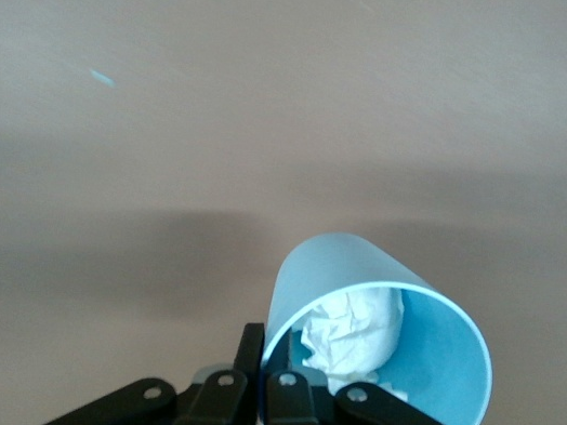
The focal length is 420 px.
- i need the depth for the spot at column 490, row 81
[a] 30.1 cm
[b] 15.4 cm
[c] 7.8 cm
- a
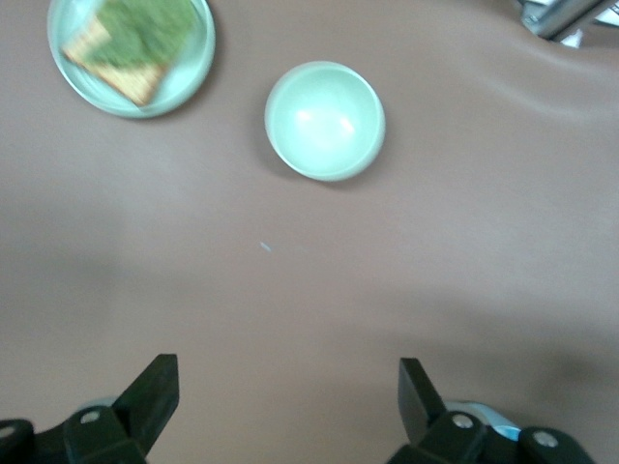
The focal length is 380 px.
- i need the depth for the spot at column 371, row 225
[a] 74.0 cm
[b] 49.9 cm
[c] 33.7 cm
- b
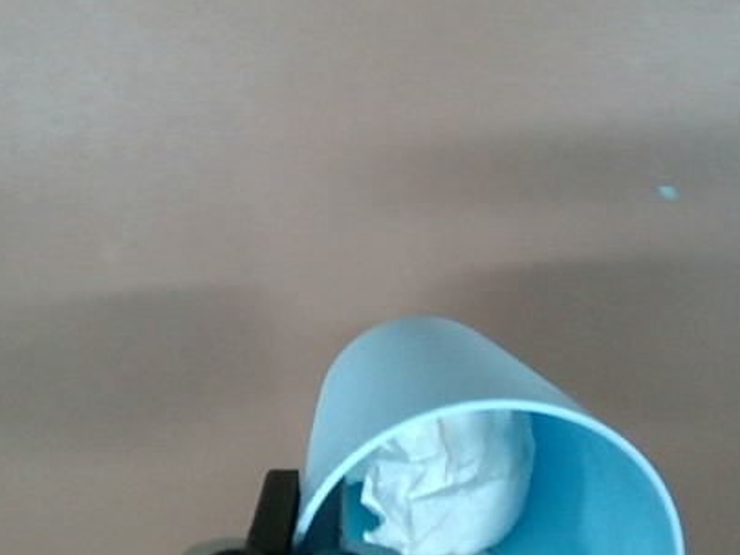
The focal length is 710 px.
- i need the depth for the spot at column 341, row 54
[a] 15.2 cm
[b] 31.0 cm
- b
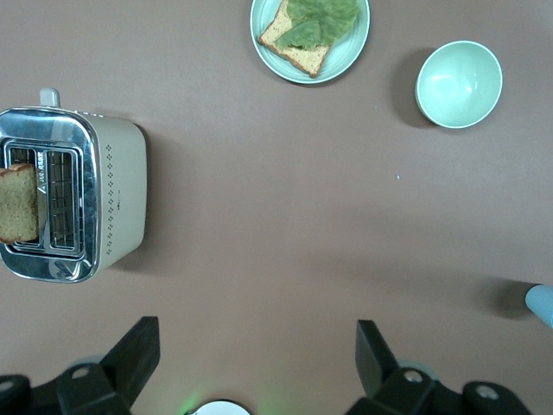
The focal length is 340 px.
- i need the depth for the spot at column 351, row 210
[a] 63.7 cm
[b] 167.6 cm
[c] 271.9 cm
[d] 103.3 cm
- a
